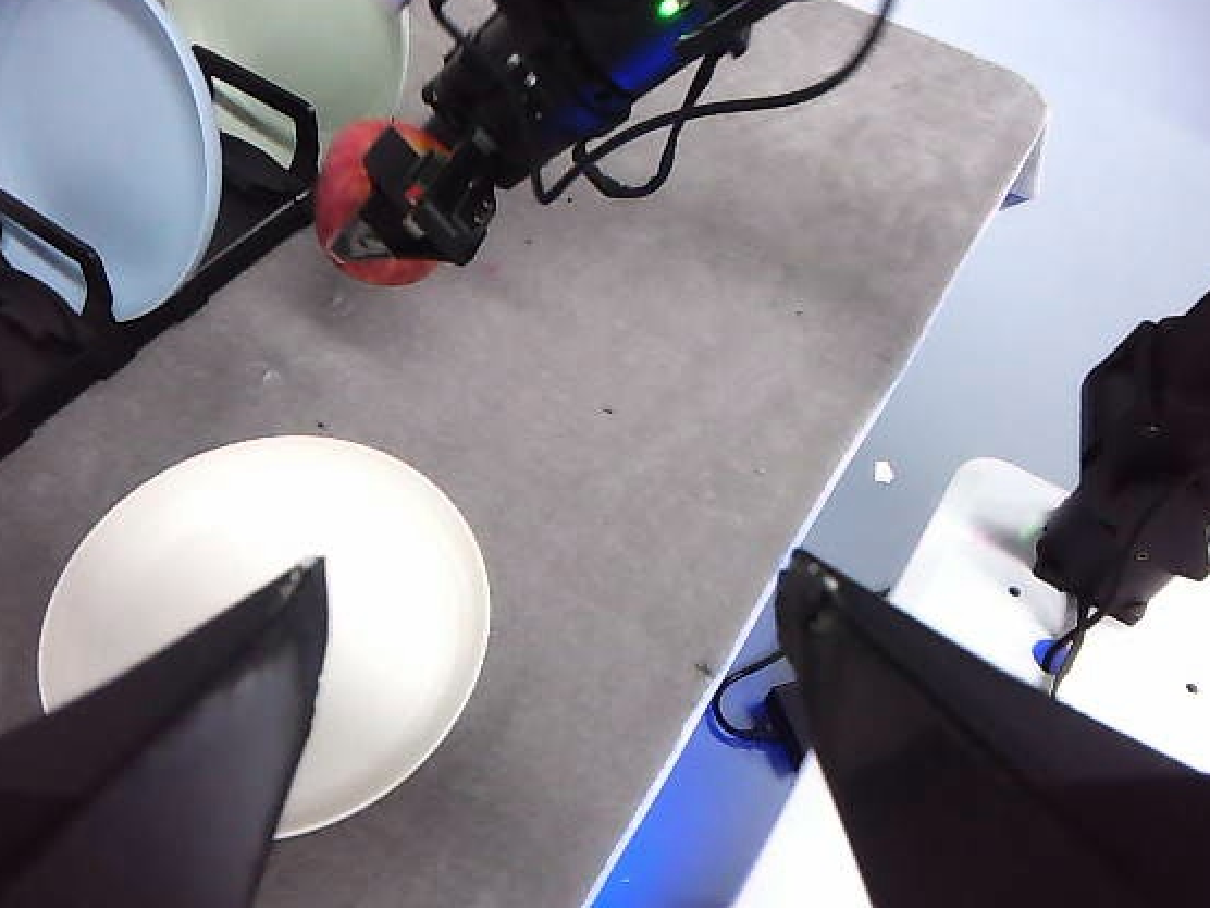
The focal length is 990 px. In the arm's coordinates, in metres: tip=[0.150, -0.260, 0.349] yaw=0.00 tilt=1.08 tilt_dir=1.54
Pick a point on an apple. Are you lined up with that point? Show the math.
Apple: at (342, 183)
Going straight down, the gripper lands: below the picture
Error right in the picture ≈ -0.093 m
Error up in the picture ≈ 0.325 m
Picture right, in the arm's axes = (cos(yaw), sin(yaw)) = (cos(0.00), sin(0.00)) = (1.000, 0.000)
Picture up, in the arm's axes = (-sin(yaw), cos(yaw)) = (0.000, 1.000)
Move = error right × picture right + error up × picture up = -0.093 × (1.000, 0.000) + 0.325 × (0.000, 1.000) = (-0.093, 0.325) m
Goal = tip + move = (0.150, -0.260) + (-0.093, 0.325) = (0.057, 0.065) m
Distance to move = √((-0.093)² + 0.325²) = 0.338 m
Lined up (within 0.02 m)? 0.338 ≥ 0.02, so no
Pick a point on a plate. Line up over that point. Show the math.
Plate: at (368, 626)
Going straight down, the gripper lands: below the picture
Error right in the picture ≈ -0.070 m
Error up in the picture ≈ 0.165 m
Picture right, in the arm's axes = (cos(yaw), sin(yaw)) = (cos(0.00), sin(0.00)) = (1.000, 0.000)
Picture up, in the arm's axes = (-sin(yaw), cos(yaw)) = (0.000, 1.000)
Move = error right × picture right + error up × picture up = -0.070 × (1.000, 0.000) + 0.165 × (0.000, 1.000) = (-0.070, 0.165) m
Goal = tip + move = (0.150, -0.260) + (-0.070, 0.165) = (0.080, -0.095) m
Distance to move = √((-0.070)² + 0.165²) = 0.179 m
Already lined up (within 0.02 m)? 0.179 ≥ 0.02, so no
